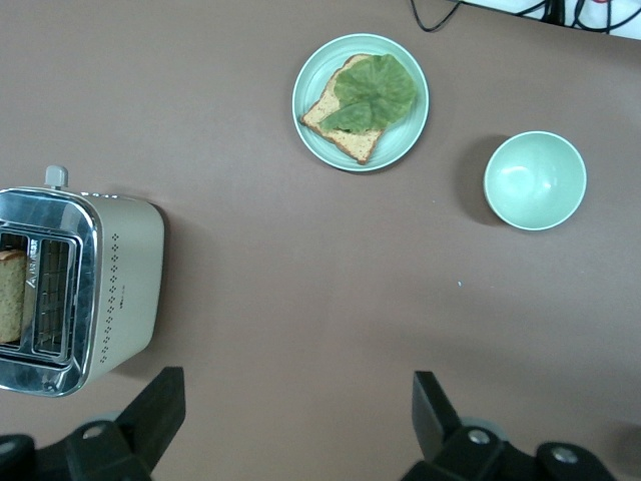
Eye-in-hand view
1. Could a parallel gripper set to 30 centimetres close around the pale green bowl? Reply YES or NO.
YES
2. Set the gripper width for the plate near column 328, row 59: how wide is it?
20.0 centimetres
